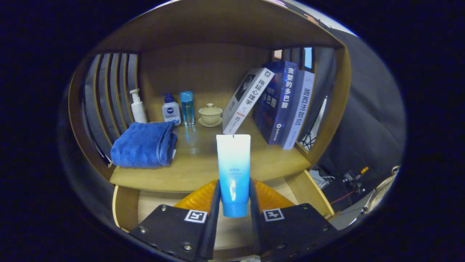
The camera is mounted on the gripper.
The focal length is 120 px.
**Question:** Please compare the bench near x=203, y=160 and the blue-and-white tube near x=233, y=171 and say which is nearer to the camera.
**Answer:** Closer: the blue-and-white tube

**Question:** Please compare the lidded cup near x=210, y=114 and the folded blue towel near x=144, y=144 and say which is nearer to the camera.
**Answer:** Closer: the folded blue towel

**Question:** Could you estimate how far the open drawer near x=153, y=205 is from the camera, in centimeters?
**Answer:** About 22.4 centimeters from the camera.

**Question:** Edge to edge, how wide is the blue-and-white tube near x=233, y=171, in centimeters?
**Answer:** That'd be about 3.6 centimeters.

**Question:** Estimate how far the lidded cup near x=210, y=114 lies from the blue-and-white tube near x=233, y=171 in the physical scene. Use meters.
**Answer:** Looks like 0.284 meters.

